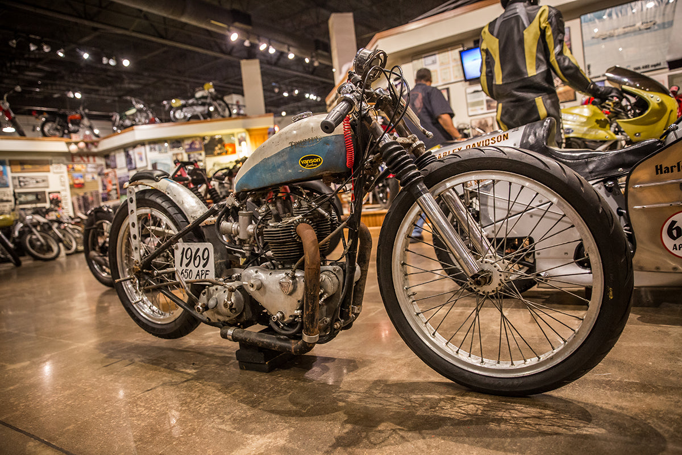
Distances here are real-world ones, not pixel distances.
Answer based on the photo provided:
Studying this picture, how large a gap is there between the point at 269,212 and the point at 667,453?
1.49 metres

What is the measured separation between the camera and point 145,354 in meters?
2.31

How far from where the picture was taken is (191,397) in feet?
5.59

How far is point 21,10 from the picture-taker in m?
9.77

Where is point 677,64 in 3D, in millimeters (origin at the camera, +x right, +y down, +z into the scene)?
(4053, -1963, 5000)

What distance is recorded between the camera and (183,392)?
5.80ft

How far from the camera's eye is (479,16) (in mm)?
5781

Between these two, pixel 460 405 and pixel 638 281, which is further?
pixel 638 281

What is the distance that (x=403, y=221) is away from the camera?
5.04ft

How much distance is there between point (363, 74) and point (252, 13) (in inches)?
486

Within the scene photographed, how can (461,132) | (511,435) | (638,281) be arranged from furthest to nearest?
1. (461,132)
2. (638,281)
3. (511,435)

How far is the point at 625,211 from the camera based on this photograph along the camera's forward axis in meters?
2.13

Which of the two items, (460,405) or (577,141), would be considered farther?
(577,141)

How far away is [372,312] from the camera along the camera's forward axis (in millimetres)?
2693

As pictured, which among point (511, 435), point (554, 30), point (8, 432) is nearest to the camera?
point (511, 435)

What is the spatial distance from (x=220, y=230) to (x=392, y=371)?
1024 mm

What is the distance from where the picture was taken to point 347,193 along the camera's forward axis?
1.96m

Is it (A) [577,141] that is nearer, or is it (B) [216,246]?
(B) [216,246]

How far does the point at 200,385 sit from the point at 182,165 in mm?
4233

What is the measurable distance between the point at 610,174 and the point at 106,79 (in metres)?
17.5

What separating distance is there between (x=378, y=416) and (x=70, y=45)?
14.1 metres

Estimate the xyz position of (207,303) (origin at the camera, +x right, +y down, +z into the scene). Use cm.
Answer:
(-60, 34, 188)

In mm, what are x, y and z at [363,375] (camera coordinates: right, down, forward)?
(94, 622, 1742)
